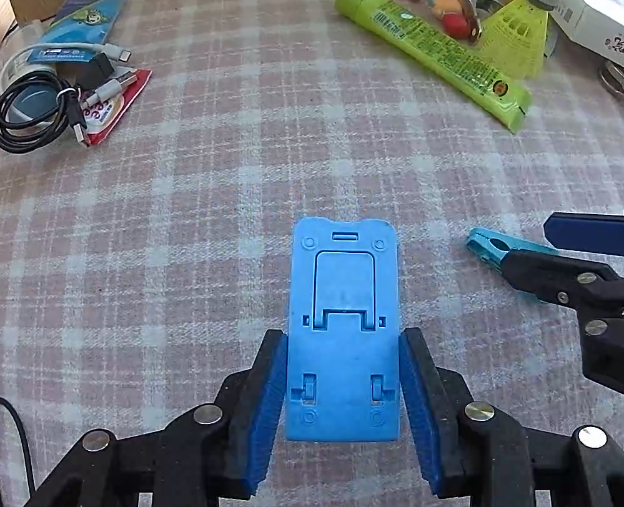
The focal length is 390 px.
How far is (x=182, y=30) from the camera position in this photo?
230mm

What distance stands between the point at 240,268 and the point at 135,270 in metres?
0.053

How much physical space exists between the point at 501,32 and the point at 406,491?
269 mm

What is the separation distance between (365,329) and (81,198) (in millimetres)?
171

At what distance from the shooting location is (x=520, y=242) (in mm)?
162

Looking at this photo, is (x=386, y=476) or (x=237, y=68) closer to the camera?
(x=386, y=476)

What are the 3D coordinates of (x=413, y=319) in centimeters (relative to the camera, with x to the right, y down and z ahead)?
(4.6, 3.1, 17.0)

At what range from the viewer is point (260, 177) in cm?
19.2

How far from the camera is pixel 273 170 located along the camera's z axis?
0.194 meters

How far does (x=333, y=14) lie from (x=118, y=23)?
170mm

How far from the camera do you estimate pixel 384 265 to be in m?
0.125

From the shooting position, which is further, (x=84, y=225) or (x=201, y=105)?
(x=201, y=105)

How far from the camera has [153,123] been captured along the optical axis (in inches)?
8.00

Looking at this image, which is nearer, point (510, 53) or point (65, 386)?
point (65, 386)

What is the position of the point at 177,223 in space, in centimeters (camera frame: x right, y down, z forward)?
(-6.7, -1.5, 18.3)

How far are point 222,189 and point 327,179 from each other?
0.054 metres

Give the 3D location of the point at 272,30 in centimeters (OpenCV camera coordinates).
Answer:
(-3.0, -15.1, 23.0)

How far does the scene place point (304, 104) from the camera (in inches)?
8.19

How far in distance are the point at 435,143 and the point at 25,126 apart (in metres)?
0.250

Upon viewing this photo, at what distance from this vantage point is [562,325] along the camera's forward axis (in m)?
0.168

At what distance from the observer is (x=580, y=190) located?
0.195 m

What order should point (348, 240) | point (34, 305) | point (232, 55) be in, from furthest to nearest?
1. point (232, 55)
2. point (34, 305)
3. point (348, 240)

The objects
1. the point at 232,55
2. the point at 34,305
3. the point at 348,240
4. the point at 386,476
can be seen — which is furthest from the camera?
the point at 232,55
